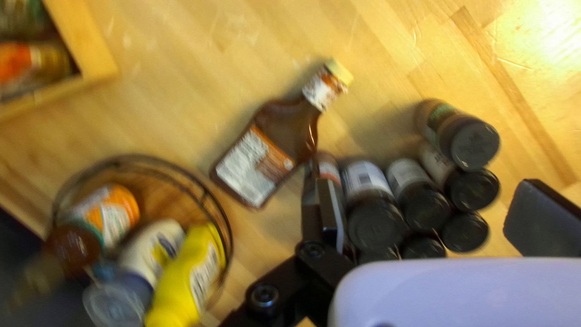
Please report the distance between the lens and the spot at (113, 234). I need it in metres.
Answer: 0.364
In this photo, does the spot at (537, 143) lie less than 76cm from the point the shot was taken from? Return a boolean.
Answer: true
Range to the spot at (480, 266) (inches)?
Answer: 3.1
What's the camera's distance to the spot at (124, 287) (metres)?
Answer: 0.321
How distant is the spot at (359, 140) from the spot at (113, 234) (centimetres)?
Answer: 31.1
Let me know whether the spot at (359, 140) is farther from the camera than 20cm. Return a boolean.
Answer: true
